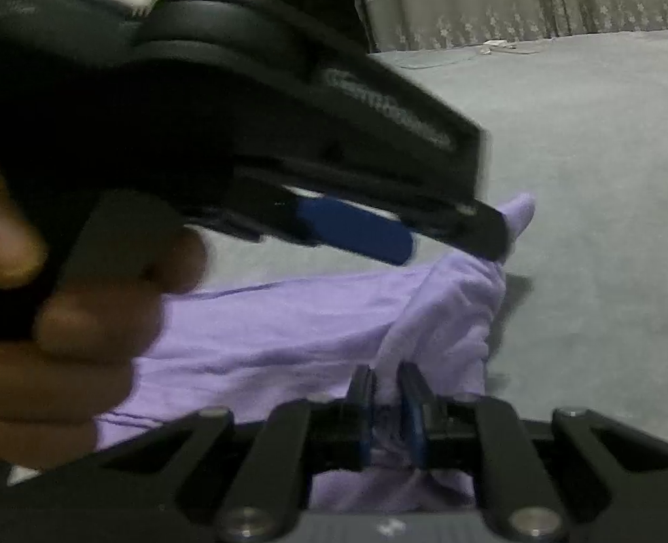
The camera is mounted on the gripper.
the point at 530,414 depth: 17.8cm.
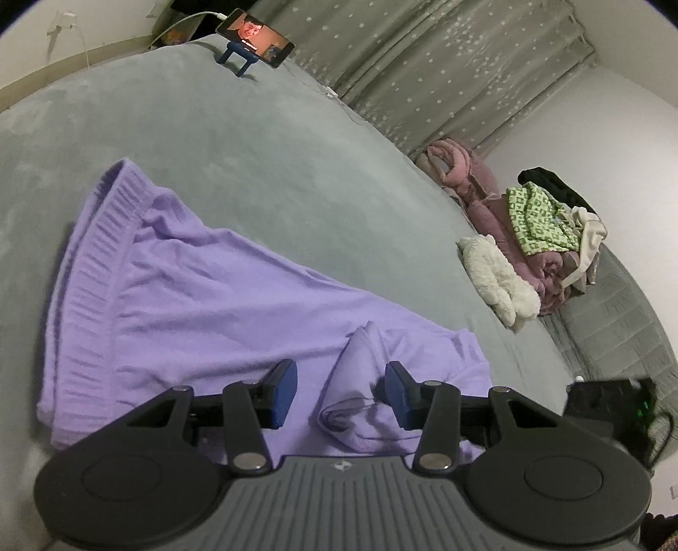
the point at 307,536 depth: 4.0cm.
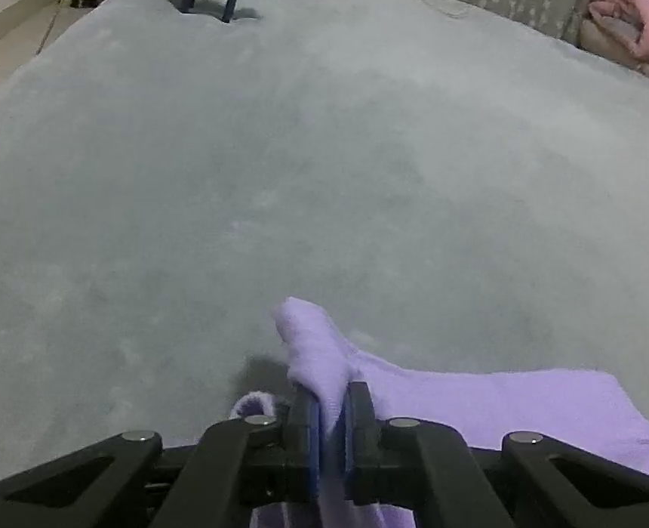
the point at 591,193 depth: 47.2cm.
